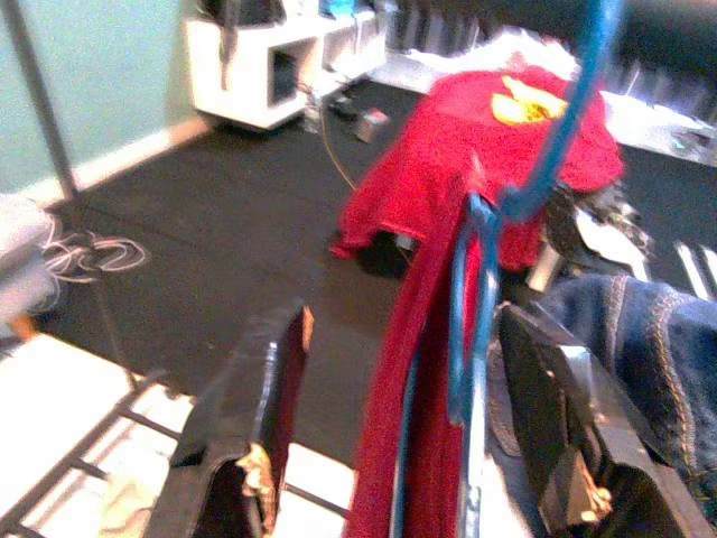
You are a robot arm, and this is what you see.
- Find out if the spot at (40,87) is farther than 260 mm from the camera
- yes
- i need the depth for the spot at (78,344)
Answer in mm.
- approx. 1068 mm
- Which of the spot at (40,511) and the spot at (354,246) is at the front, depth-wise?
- the spot at (40,511)
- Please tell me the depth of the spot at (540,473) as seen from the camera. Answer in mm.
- approx. 81 mm
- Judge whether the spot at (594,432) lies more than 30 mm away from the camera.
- yes
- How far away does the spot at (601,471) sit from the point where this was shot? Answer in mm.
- approx. 66 mm
